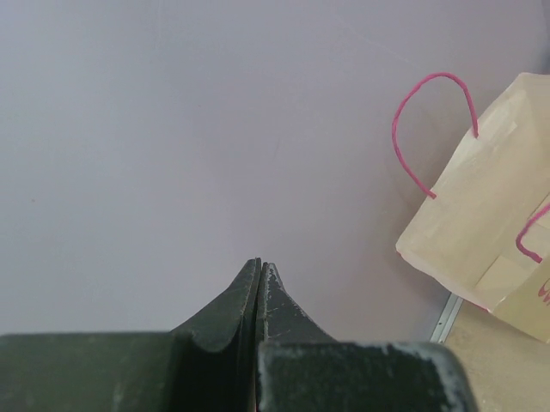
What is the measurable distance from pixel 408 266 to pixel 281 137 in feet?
0.971

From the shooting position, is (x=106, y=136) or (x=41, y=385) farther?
(x=106, y=136)

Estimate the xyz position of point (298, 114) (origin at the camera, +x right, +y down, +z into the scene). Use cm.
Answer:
(1.5, -7.7, 27.3)

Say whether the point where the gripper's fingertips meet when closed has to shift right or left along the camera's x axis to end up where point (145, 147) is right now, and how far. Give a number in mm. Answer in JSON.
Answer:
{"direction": "left", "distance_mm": 78}

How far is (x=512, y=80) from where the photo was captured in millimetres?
503

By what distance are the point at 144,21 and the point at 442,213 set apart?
341 mm

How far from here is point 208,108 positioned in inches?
8.99

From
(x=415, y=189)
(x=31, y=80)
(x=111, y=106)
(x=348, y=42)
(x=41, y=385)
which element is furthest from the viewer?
(x=415, y=189)

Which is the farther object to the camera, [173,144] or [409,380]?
[173,144]

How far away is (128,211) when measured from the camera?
218mm

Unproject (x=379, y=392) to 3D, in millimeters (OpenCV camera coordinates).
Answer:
(9, 17, 30)

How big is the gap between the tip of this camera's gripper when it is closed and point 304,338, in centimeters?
8.2

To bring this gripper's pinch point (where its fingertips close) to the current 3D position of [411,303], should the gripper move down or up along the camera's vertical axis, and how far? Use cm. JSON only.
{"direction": "down", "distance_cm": 11.8}

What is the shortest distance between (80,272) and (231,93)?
15.5 centimetres

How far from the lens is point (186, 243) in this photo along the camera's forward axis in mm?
248

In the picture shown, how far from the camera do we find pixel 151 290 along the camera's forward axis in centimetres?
24.3

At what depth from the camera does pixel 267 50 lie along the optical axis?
0.789 ft

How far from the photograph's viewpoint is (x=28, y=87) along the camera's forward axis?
17.2 centimetres

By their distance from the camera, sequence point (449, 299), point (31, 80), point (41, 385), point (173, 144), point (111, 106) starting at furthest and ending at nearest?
point (449, 299), point (173, 144), point (111, 106), point (31, 80), point (41, 385)

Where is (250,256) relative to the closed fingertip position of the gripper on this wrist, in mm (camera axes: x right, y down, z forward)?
(-17, 16, 137)

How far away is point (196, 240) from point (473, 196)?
32.5cm

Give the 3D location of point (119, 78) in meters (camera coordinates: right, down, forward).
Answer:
(-0.094, -0.076, 0.194)

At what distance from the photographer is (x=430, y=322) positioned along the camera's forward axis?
56.0 centimetres

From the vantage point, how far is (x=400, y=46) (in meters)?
0.323

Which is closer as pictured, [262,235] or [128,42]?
[128,42]

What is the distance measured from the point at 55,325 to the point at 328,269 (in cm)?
24.2

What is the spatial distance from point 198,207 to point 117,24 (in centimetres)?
12.3
